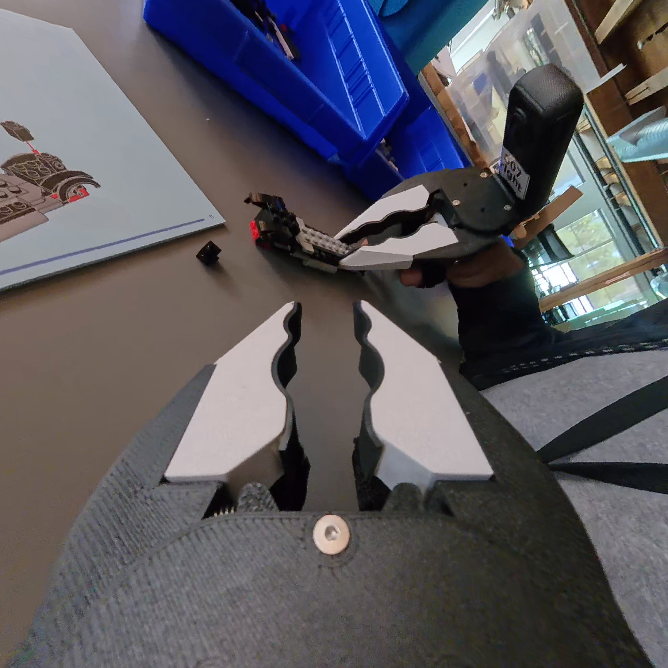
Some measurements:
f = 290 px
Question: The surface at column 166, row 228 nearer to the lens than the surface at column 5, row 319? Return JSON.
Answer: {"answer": false}

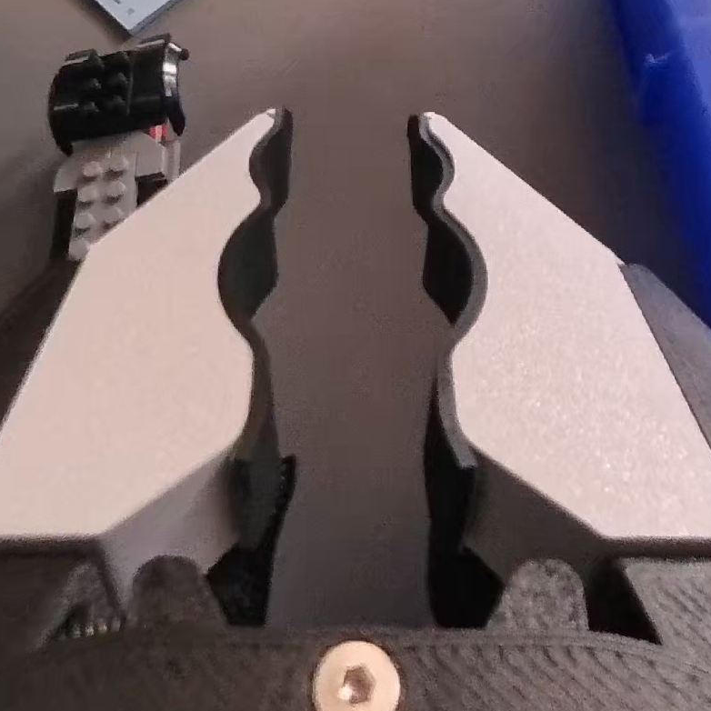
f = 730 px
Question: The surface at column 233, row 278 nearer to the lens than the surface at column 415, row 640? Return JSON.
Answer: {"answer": false}

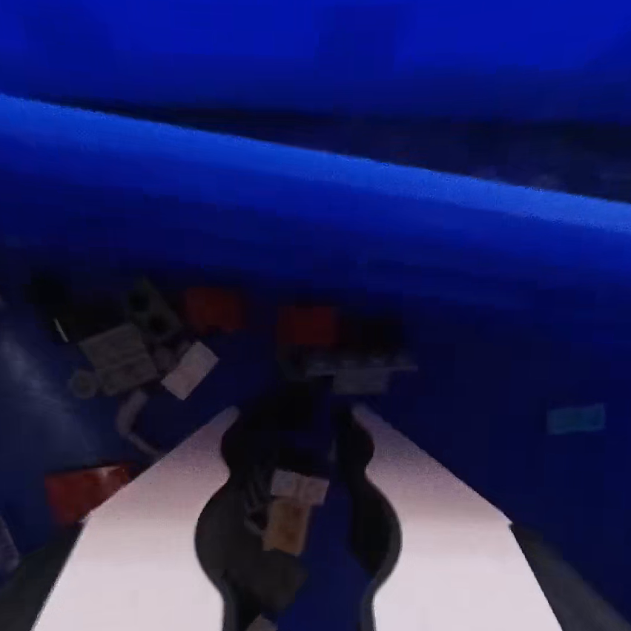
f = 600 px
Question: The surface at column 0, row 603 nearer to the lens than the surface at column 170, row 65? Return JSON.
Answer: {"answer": true}

